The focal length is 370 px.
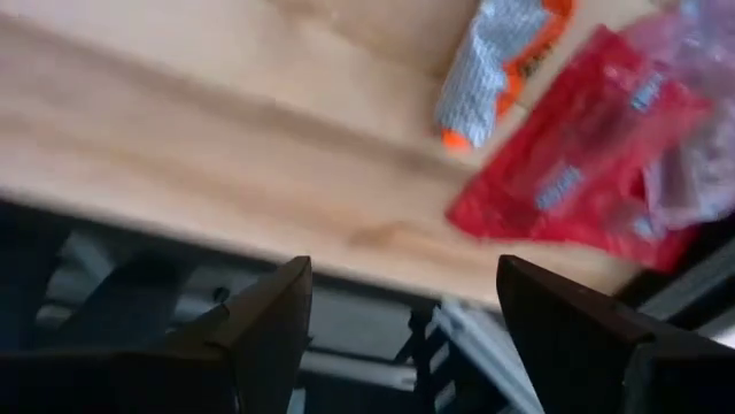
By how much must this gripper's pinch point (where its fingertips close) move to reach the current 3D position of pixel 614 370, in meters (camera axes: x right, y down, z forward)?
(0.030, 0.009, -0.047)

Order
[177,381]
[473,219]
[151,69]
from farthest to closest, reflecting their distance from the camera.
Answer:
[473,219]
[151,69]
[177,381]

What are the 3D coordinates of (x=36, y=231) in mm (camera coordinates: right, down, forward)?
(-189, 14, 205)

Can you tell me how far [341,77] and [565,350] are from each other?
4.93 inches

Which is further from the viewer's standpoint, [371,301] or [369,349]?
[369,349]

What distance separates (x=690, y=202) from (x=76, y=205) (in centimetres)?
31.0

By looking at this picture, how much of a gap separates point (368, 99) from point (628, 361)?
131 mm

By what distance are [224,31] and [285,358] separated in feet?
0.401

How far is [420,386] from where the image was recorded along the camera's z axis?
43.3cm

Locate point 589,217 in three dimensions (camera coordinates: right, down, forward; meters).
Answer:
(0.109, 0.005, 0.188)

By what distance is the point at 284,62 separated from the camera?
0.149 meters

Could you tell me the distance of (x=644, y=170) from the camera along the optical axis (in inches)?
6.76

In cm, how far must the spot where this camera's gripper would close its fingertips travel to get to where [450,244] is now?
11.2

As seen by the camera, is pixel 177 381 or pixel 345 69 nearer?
pixel 177 381

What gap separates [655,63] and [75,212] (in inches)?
11.17

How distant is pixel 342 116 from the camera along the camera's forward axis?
0.164 m

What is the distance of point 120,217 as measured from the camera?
0.657ft

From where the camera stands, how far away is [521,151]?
6.82 inches

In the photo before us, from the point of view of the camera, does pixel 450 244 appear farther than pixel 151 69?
Yes

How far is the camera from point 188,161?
7.01 inches

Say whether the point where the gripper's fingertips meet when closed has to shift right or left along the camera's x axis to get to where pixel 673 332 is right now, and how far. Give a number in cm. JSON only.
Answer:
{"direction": "right", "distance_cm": 4.1}

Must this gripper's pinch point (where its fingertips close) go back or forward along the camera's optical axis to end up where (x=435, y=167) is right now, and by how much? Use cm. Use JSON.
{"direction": "forward", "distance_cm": 7.3}

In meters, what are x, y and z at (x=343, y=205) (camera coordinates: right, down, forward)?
(-0.016, -0.001, 0.197)

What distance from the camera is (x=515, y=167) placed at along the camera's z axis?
0.581 ft

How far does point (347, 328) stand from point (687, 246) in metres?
1.600

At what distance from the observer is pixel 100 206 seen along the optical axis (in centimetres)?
19.5

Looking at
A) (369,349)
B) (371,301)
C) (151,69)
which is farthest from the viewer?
(369,349)
